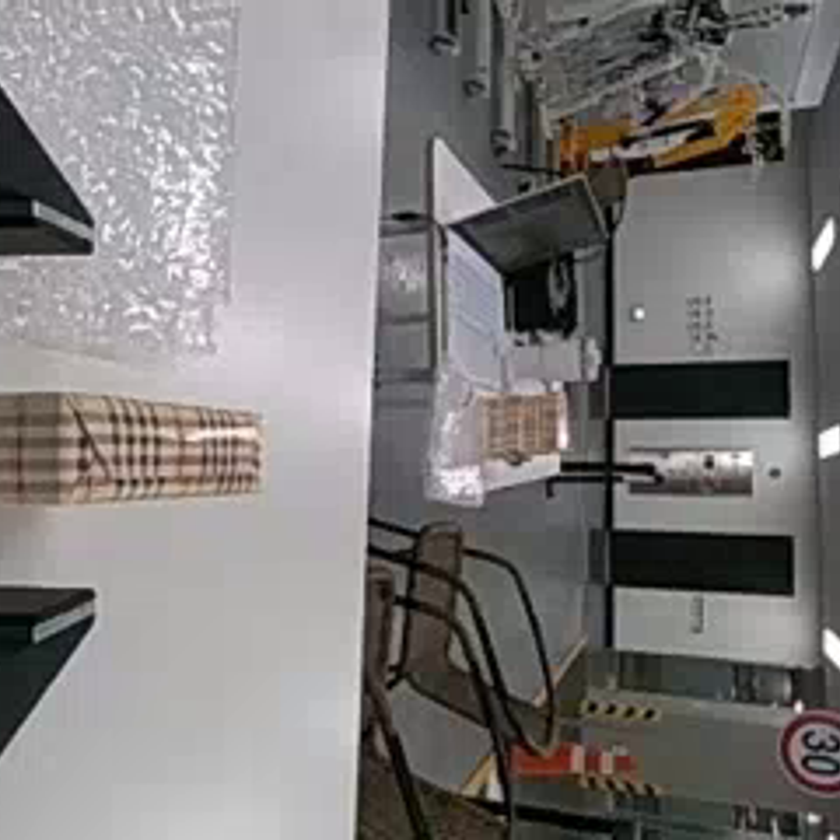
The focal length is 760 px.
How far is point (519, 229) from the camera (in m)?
1.33
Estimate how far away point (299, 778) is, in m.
0.55
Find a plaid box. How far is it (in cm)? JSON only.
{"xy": [1, 446], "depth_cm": 20.6}
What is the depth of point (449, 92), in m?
3.73
